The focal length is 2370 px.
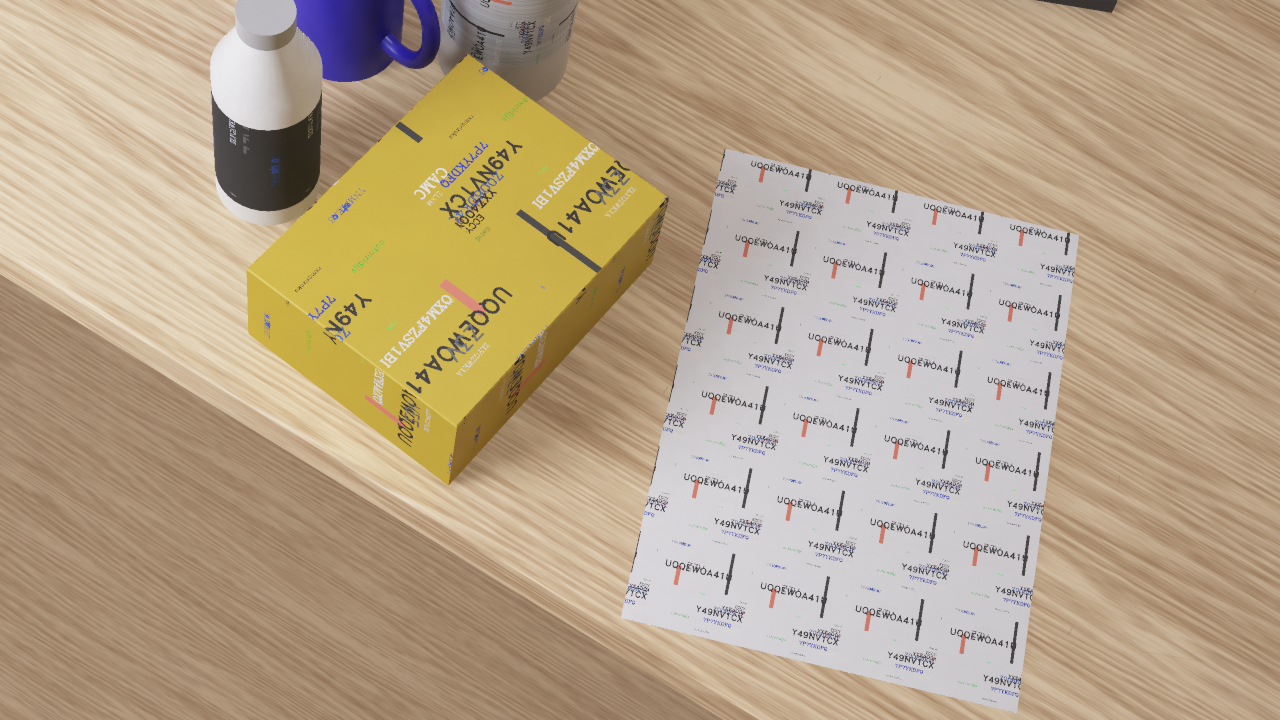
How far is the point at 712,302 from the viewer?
4.306ft

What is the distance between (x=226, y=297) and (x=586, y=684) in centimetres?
92.4

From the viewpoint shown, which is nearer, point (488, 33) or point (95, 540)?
point (488, 33)

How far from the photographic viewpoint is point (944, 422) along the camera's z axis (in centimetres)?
129.7

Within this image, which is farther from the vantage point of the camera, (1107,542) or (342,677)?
(342,677)

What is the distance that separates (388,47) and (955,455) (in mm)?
388

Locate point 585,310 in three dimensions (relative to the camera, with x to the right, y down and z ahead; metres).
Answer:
(-0.029, -0.026, 1.256)

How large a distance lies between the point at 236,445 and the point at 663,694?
454mm

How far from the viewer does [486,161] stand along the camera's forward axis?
1253 mm

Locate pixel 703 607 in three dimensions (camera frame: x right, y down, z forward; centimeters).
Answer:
(3.3, 12.8, 122.7)

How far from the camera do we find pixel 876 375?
130.5 centimetres

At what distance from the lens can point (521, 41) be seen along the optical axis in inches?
51.13

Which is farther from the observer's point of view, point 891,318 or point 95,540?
point 95,540

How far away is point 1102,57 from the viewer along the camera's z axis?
1428mm

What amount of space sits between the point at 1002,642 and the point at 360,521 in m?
1.027

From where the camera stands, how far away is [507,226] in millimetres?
1236

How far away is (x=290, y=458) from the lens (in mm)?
2186
